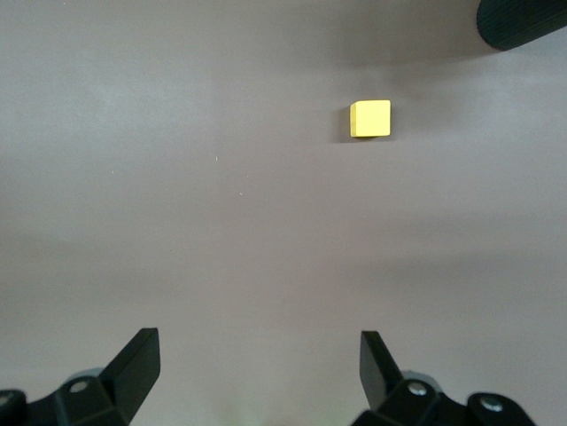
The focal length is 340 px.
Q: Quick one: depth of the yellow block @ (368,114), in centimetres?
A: 48.8 centimetres
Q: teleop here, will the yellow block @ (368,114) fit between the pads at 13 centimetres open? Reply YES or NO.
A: YES
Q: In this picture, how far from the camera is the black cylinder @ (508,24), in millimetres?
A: 439 millimetres
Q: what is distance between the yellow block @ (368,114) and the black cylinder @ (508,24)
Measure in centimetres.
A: 20.5 centimetres
